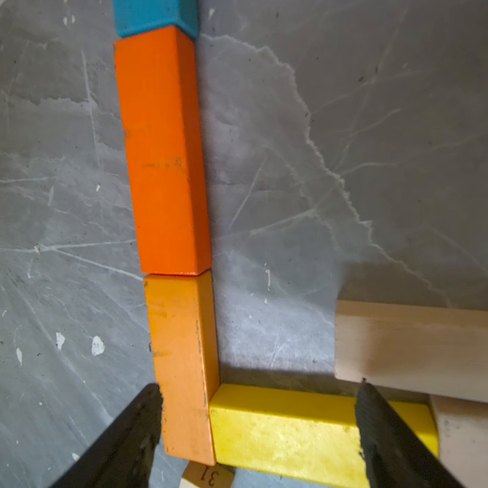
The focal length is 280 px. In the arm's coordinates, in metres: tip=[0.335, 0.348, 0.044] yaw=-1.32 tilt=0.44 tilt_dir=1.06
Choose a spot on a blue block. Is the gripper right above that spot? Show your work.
Blue block: at (148, 9)
Going straight down, the gripper lands at: (279, 345)
Offset right in the image: about -0.049 m
Offset up in the image: about 0.127 m
Image right, in the arm's axes = (cos(yaw), sin(yaw)) = (cos(-1.32), sin(-1.32)) = (0.248, -0.969)
Image up, in the arm's axes = (-sin(yaw), cos(yaw)) = (0.969, 0.248)
Move = offset right * image right + offset up * image up = -0.049 * (0.248, -0.969) + 0.127 * (0.969, 0.248) = (0.111, 0.079) m
New position = tip + move = (0.335, 0.348) + (0.111, 0.079) = (0.446, 0.427) m
Distance to move = sqrt(0.111^2 + 0.079^2) = 0.136 m
Lined up (within 0.02 m)? 0.136 >= 0.02, so no
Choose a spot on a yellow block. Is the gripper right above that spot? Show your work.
Yellow block: at (284, 433)
Going straight down, the gripper lands at: (279, 345)
Offset right in the image: about 0.006 m
Offset up in the image: about -0.028 m
Image right, in the arm's axes = (cos(yaw), sin(yaw)) = (cos(-1.32), sin(-1.32)) = (0.248, -0.969)
Image up, in the arm's axes = (-sin(yaw), cos(yaw)) = (0.969, 0.248)
Move = offset right * image right + offset up * image up = 0.006 * (0.248, -0.969) + (-0.028) * (0.969, 0.248) = (-0.026, -0.013) m
New position = tip + move = (0.335, 0.348) + (-0.026, -0.013) = (0.309, 0.335) m
Distance to move = sqrt((-0.026)^2 + (-0.013)^2) = 0.029 m
Lined up (within 0.02 m)? 0.029 >= 0.02, so no
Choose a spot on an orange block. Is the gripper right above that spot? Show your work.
Orange block: at (156, 68)
Going straight down, the gripper lands at: (279, 345)
Offset right in the image: about -0.047 m
Offset up in the image: about 0.108 m
Image right, in the arm's axes = (cos(yaw), sin(yaw)) = (cos(-1.32), sin(-1.32)) = (0.248, -0.969)
Image up, in the arm's axes = (-sin(yaw), cos(yaw)) = (0.969, 0.248)
Move = offset right * image right + offset up * image up = -0.047 * (0.248, -0.969) + 0.108 * (0.969, 0.248) = (0.093, 0.072) m
New position = tip + move = (0.335, 0.348) + (0.093, 0.072) = (0.428, 0.420) m
Distance to move = sqrt(0.093^2 + 0.072^2) = 0.118 m
Lined up (within 0.02 m)? 0.118 >= 0.02, so no
